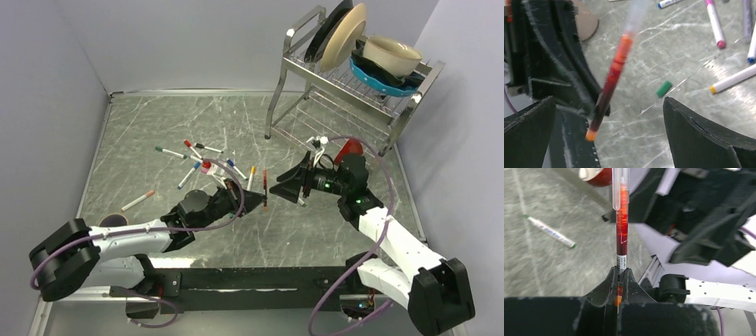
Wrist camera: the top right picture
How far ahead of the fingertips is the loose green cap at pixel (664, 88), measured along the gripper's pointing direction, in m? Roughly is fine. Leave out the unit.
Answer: 0.14
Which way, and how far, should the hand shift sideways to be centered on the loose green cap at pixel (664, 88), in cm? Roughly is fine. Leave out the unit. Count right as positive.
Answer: +9
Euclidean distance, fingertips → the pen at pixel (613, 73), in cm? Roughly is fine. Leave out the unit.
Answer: 2
